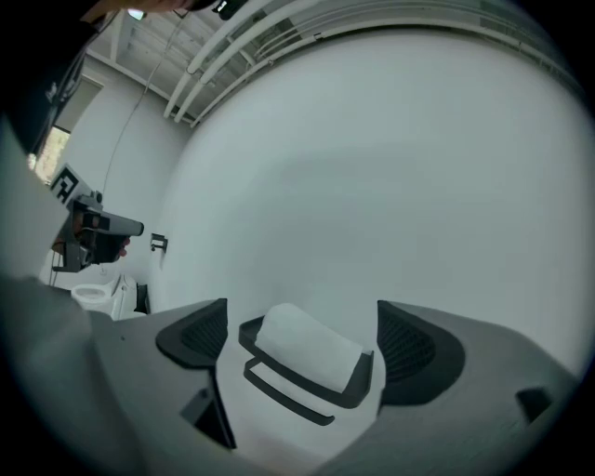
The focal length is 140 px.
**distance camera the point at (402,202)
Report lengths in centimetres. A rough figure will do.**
Its depth is about 18 centimetres.

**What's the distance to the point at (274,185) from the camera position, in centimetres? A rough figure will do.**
Close to 31 centimetres.

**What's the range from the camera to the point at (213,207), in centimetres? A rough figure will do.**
Estimated at 43 centimetres.

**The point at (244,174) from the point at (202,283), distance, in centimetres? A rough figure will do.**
Somewhere around 36 centimetres.

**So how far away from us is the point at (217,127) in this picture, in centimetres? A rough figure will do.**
The camera is 77 centimetres from the point at (217,127).

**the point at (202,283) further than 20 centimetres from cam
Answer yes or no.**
Yes.

